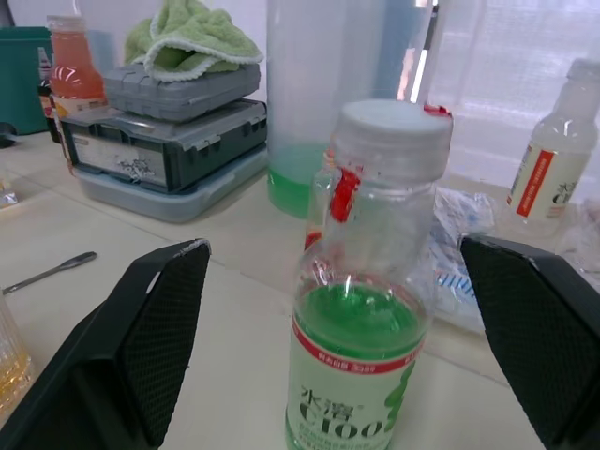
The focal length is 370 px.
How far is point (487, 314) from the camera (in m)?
0.09
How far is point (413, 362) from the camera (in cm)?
15.2
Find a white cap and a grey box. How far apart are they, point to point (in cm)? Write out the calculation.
White cap: pixel (397, 141), depth ≈ 10.4 cm
Grey box: pixel (134, 93), depth ≈ 42.9 cm
Offset in the image plane ≈ 25.7 cm
Depth offset = 42.9 - 10.4 = 32.5 cm
Distance = sqrt(offset in the image plane^2 + depth offset^2) = sqrt(25.7^2 + 32.5^2) = 41.4 cm
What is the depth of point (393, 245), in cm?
12.3
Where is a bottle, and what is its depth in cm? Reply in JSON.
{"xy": [366, 294], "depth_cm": 13.2}
